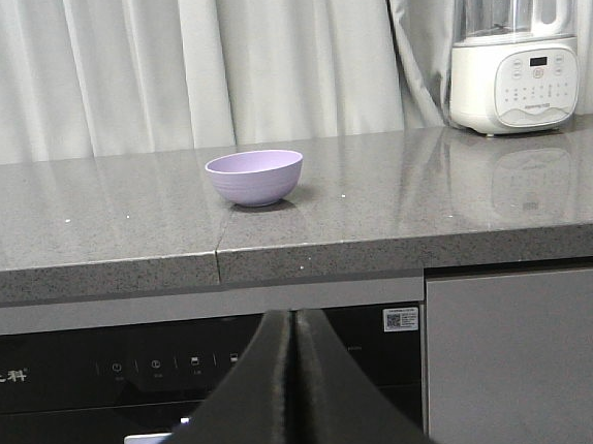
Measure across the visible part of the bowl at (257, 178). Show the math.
Real size ~ 11.4 cm
Endpoints: (210, 178), (298, 178)
Size in pixels = 298 - 210 = 88 px
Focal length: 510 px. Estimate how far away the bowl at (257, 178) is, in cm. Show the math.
Distance from the camera = focal length * real size / size in pixels = 510 * 11.4 / 88 = 66.1 cm
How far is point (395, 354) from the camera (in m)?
0.615
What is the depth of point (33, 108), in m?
1.157
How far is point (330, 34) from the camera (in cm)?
110.6
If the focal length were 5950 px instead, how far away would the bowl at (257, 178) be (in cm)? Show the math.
Distance from the camera = focal length * real size / size in pixels = 5950 * 11.4 / 88 = 770.8 cm
